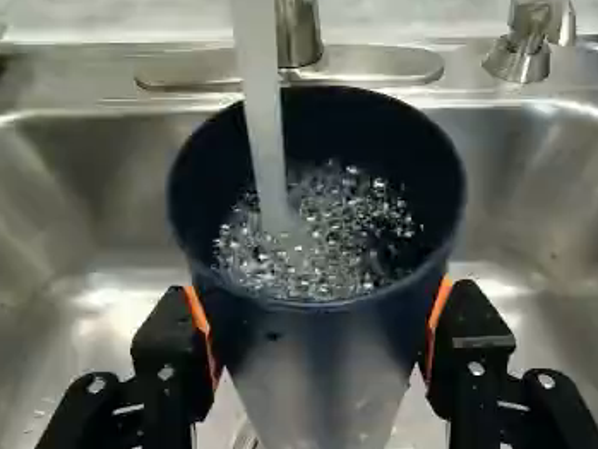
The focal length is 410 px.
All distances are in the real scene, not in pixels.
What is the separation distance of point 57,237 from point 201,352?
0.335 metres

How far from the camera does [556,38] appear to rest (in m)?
0.245

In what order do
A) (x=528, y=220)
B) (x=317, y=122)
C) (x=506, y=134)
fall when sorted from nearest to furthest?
(x=317, y=122), (x=506, y=134), (x=528, y=220)

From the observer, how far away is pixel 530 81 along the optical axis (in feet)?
1.058

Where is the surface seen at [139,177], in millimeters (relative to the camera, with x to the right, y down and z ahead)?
(-141, -42, 368)

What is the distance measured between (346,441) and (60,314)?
0.373 metres

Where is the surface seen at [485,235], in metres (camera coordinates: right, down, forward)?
(0.186, 0.011, 0.402)

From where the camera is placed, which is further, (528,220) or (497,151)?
(528,220)

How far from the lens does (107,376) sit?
0.130m

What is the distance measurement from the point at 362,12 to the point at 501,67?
138 mm

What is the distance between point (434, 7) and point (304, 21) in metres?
0.161

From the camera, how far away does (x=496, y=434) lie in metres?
0.106

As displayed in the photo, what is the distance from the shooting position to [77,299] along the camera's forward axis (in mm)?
430

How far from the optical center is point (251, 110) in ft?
0.395

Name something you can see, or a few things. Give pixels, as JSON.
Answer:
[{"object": "dark blue cup", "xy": [326, 338]}]

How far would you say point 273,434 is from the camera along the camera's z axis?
0.147 metres

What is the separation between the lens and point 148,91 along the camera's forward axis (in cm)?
33.6

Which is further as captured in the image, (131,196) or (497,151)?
(131,196)
